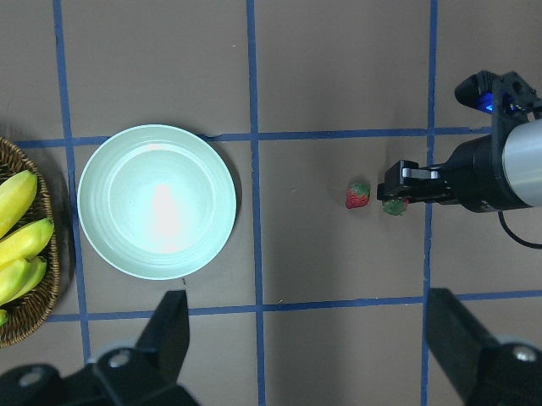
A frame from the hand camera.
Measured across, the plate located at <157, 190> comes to 19.4 centimetres.
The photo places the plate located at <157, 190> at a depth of 51.3 centimetres.
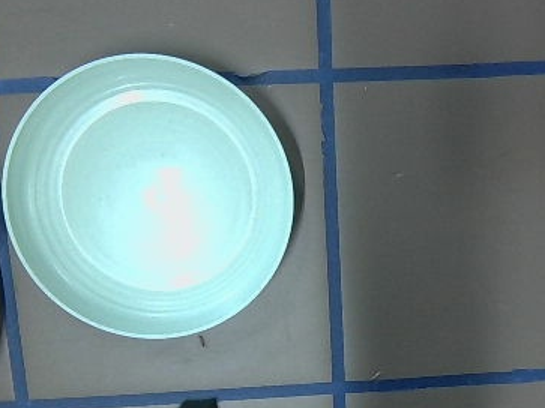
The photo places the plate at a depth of 49.8 centimetres.
